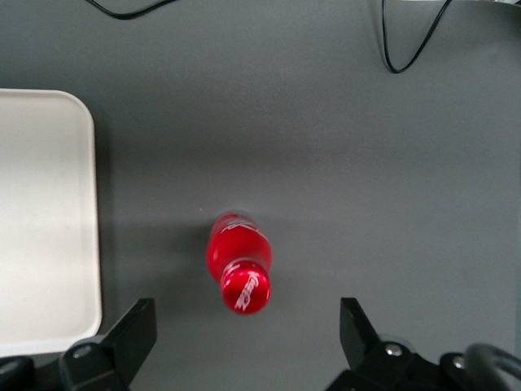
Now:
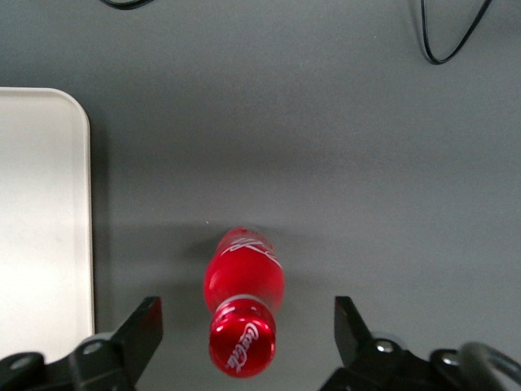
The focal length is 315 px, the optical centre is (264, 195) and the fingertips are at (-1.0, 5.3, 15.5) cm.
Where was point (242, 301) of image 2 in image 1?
[243, 261]
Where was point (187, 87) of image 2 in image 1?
[181, 90]
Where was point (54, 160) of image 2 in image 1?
[61, 155]
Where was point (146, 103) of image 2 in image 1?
[144, 104]
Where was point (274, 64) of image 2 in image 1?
[258, 71]
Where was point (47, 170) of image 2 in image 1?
[55, 164]
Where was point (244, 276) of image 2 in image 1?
[242, 247]
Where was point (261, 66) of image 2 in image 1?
[247, 72]
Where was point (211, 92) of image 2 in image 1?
[203, 95]
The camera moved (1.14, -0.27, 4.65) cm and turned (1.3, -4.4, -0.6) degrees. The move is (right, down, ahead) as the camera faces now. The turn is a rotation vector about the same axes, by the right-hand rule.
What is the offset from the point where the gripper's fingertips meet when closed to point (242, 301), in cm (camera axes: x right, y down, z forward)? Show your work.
Match in image 1: (243, 261)
Lens distortion: small
Without the rotation = (243, 261) rotated by (-1.3, 4.4, 0.6) degrees = (266, 268)
Shift in y = 268 - 301 = -33 px
Pixels from centre = 268 - 195 = 73 px
Depth = (focal length · move down - pixels from centre · move ahead) / shift = (315 · (-0.27) - 73 · 4.65) / (-33) = (-85.05 - 339.45) / (-33) = -424.5 / (-33) = 12.9 cm
Right of the camera = (x - centre x) · depth / focal length = (242 - 264) · 12.9 / 315 = -0.9 cm
Down from the camera = (y - centre y) · depth / focal length = (301 - 195) · 12.9 / 315 = 4.3 cm
Offset = (right, down, depth) - fingertips = (-0.9, 4.3, 12.9) - (-1.0, 5.3, 15.5) = (0.1, -1.0, -2.6) cm
Would closing now pinch that exact spot? maybe
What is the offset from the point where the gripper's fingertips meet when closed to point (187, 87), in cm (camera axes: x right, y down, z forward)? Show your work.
Match in image 1: (181, 90)
Lens distortion: small
Without the rotation = (181, 90) rotated by (-1.3, 4.4, 0.6) degrees = (208, 99)
Shift in x = 208 - 187 = 21 px
Pixels from centre = 208 - 264 = -56 px
Depth = (focal length · move right - pixels from centre · move ahead) / shift = (315 · 1.14 - (-56) · 4.65) / 21 = (359.1 - (-260.4)) / 21 = 619.5 / 21 = 29.5 cm
Right of the camera = (x - centre x) · depth / focal length = (187 - 264) · 29.5 / 315 = -7.2 cm
Down from the camera = (y - centre y) · depth / focal length = (87 - 195) · 29.5 / 315 = -10.1 cm
Offset = (right, down, depth) - fingertips = (-7.2, -10.1, 29.5) - (-1.0, 5.3, 15.5) = (-6.2, -15.4, 14.0) cm
Would closing now pinch that exact spot? no
